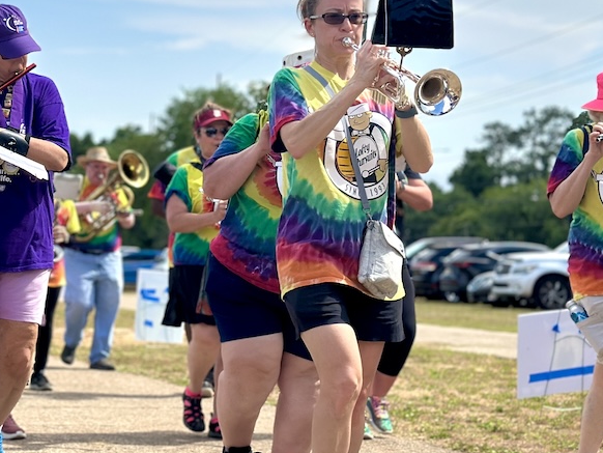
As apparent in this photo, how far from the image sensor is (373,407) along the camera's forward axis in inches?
311

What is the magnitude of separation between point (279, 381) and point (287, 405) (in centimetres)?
21

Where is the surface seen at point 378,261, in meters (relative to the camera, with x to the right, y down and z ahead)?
(0.28, 0.13, 4.51)

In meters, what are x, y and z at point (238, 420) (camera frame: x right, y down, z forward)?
(-0.29, 0.90, 5.74)

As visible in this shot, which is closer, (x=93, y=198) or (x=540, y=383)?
(x=540, y=383)

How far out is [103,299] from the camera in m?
12.1

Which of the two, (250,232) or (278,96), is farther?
(250,232)

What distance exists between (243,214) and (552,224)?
2705 inches

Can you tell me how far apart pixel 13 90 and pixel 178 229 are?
2.54 meters

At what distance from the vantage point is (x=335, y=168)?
4.62m

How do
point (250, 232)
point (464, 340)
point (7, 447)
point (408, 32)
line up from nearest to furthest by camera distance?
point (408, 32)
point (250, 232)
point (7, 447)
point (464, 340)

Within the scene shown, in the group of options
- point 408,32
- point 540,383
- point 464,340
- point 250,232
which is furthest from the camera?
point 464,340

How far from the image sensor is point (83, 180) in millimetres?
12404

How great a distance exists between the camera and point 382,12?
4436 mm

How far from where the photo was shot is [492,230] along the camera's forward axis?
7820cm

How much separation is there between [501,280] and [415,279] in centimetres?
613

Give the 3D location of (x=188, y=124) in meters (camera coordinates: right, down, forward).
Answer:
(-6.21, -5.56, 67.31)

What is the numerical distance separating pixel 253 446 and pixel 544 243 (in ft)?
220

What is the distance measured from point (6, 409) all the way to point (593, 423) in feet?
9.18

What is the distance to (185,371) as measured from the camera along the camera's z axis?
12.4 meters

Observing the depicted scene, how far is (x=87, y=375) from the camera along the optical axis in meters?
11.8

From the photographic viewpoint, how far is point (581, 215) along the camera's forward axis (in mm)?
5972
